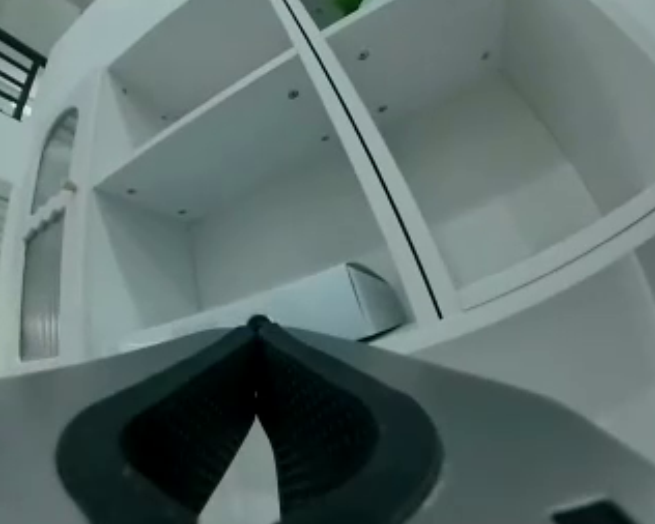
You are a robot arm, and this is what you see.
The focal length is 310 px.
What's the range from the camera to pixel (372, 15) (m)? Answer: approx. 0.279 meters
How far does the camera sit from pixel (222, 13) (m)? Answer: approx. 0.449 meters
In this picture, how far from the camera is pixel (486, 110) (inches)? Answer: approx. 17.7 inches
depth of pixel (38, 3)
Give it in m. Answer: approx. 1.741 meters
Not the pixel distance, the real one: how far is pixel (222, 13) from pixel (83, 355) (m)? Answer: approx. 0.631 meters
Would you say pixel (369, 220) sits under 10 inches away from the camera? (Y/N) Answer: N
